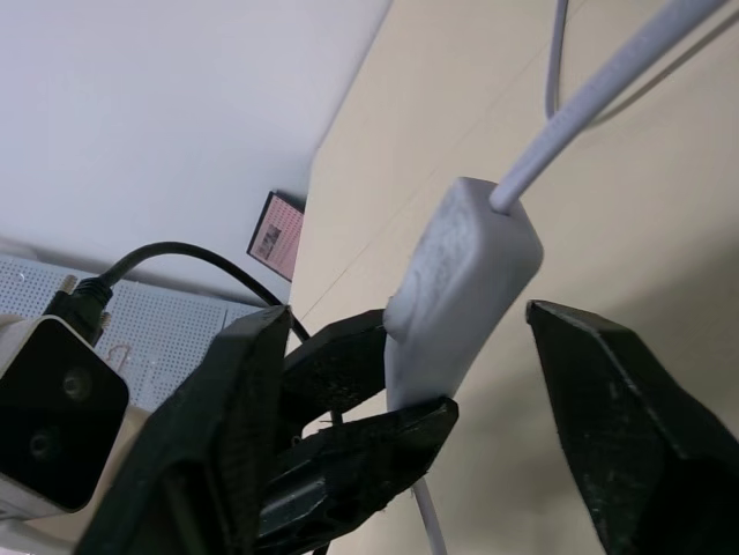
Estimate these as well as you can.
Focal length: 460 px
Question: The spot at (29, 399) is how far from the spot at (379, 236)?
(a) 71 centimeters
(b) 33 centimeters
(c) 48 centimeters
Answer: (b) 33 centimeters

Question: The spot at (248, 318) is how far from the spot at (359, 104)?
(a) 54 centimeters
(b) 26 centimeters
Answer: (a) 54 centimeters

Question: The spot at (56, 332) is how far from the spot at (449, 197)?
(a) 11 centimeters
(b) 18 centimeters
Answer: (a) 11 centimeters

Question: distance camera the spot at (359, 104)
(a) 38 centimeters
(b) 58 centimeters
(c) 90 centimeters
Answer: (b) 58 centimeters

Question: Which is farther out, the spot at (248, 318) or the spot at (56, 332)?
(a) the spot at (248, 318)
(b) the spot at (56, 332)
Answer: (b) the spot at (56, 332)

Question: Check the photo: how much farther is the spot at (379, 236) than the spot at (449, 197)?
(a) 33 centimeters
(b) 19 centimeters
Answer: (a) 33 centimeters

